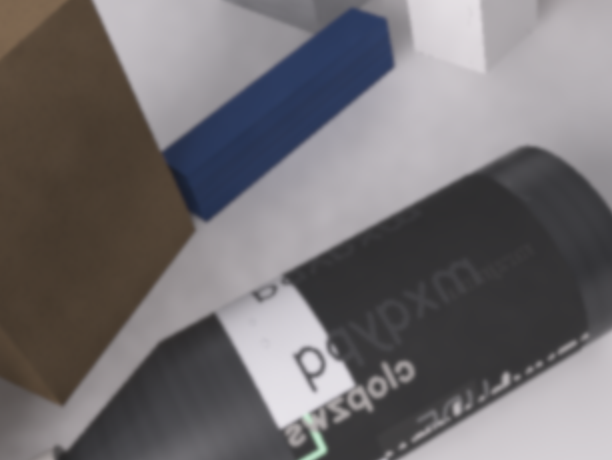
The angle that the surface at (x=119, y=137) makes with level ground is 90°.
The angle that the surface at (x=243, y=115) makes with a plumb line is 89°.
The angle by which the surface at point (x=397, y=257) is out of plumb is 90°.
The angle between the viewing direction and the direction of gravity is 45°.
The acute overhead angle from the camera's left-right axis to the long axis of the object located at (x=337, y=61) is 45°.
